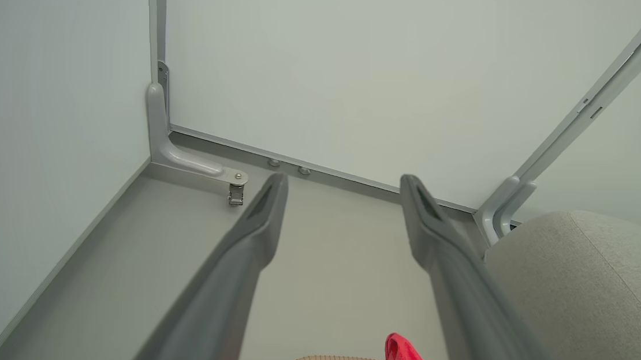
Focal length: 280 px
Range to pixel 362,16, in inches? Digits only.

23

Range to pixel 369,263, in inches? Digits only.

28

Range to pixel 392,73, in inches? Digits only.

26

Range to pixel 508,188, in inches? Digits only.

32

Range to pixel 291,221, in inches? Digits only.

30

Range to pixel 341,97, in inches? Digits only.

28

